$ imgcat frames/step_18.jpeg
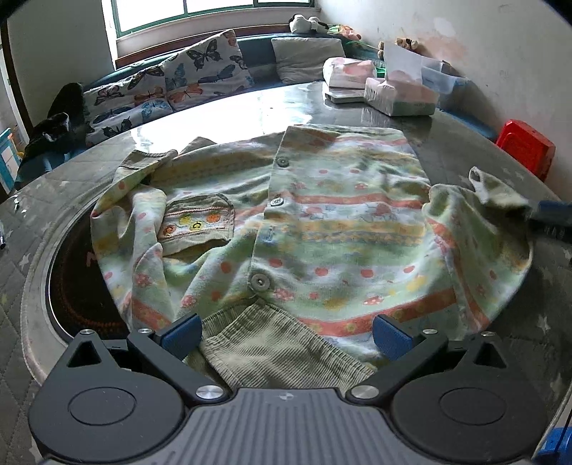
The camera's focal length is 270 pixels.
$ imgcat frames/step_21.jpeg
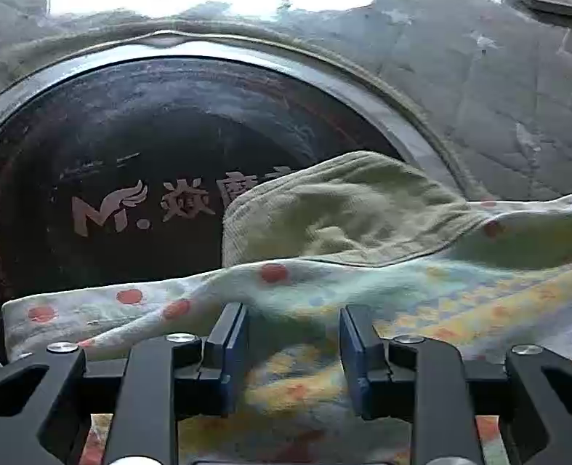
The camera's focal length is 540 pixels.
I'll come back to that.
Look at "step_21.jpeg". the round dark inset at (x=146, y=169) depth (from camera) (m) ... 0.253
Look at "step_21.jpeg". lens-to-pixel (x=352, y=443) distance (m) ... 0.152
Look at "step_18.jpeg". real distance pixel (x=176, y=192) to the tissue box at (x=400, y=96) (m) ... 0.393
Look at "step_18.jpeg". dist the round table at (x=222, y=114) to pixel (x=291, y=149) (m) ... 0.211
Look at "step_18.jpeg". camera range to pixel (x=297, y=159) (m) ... 0.297
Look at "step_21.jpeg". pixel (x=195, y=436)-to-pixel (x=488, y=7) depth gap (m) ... 0.303
